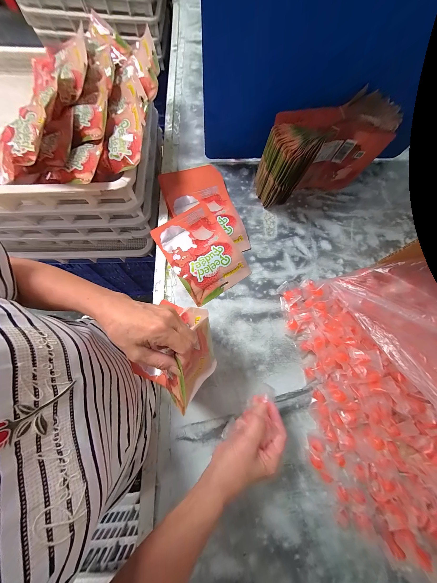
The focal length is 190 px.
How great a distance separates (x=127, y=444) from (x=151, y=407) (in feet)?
0.30

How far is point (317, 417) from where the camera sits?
36.4cm

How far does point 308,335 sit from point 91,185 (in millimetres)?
565

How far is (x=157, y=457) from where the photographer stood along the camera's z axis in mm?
339

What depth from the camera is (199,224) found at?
46.0cm

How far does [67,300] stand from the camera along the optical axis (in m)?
0.25

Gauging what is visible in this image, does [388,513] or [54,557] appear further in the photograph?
[388,513]

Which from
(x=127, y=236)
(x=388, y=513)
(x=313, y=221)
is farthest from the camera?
(x=127, y=236)

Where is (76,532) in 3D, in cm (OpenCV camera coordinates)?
(-12.5, 21.2, 16.3)

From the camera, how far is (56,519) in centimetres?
15.7

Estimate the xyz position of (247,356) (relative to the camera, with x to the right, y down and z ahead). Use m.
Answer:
(0.063, 0.140, 0.398)

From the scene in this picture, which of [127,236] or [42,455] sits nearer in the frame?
[42,455]

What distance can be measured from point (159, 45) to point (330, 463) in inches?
71.04

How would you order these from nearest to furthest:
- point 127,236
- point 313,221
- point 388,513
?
point 388,513
point 313,221
point 127,236

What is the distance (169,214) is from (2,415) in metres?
0.46

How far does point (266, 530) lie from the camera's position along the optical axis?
316 millimetres

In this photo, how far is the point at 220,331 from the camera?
41.1 centimetres

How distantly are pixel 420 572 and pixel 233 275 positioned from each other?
1.862ft

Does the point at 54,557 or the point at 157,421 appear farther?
the point at 157,421

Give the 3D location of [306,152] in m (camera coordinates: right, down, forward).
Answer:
(0.176, -0.277, 0.368)

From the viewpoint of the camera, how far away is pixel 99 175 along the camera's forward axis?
16.33 inches

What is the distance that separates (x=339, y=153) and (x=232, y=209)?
27.6cm

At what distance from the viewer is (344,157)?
44.2 centimetres
